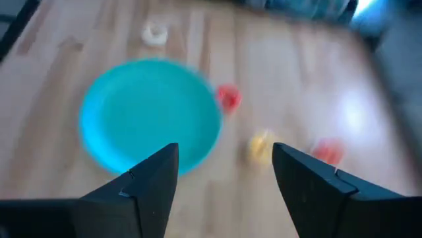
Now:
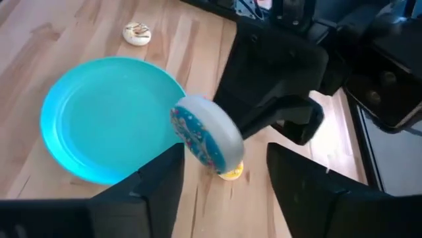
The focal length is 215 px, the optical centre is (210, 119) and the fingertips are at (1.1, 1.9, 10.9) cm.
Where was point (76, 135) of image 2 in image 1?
[113, 133]
